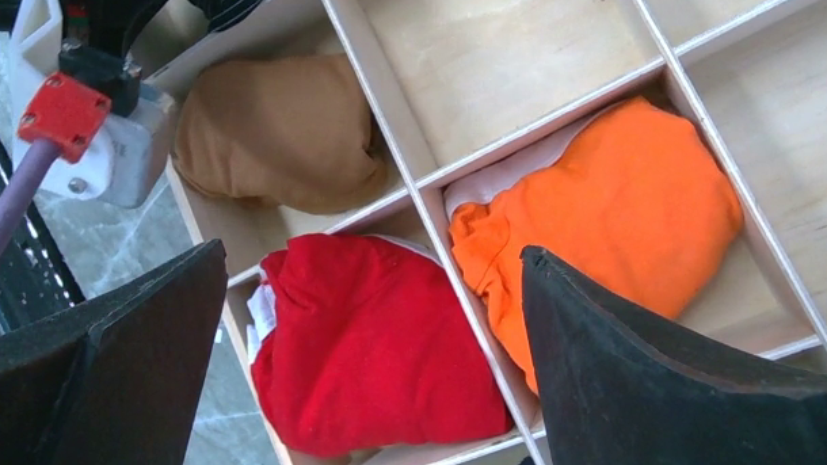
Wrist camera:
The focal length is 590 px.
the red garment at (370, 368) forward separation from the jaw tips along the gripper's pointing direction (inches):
0.7
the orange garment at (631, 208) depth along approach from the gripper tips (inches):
2.1
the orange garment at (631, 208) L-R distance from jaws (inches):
3.7 right
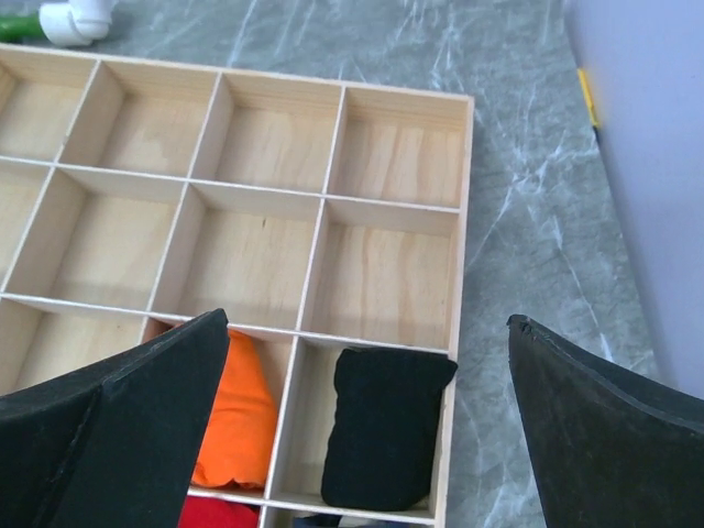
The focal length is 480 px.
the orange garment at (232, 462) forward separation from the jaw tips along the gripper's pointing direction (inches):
0.6
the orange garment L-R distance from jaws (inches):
3.6 left
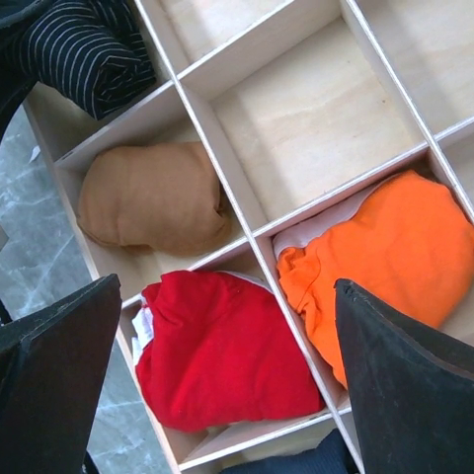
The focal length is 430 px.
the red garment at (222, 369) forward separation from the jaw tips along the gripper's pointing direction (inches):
0.7
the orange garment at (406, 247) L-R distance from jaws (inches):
3.6 right
